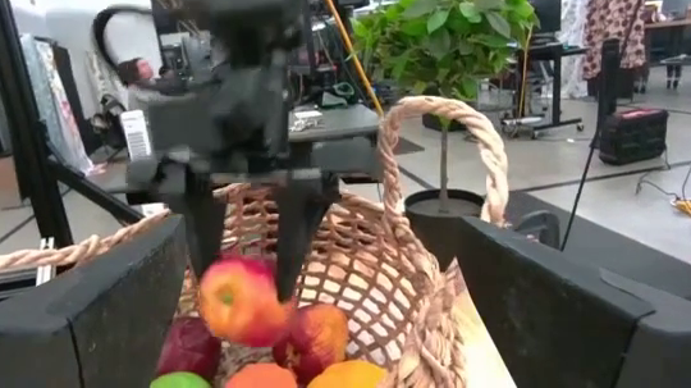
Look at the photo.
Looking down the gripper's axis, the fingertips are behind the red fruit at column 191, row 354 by 22 centimetres.
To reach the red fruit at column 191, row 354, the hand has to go left.
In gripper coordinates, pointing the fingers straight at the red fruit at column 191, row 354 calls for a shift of 11 centimetres to the left and 26 centimetres down.
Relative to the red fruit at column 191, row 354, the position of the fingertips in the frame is higher.
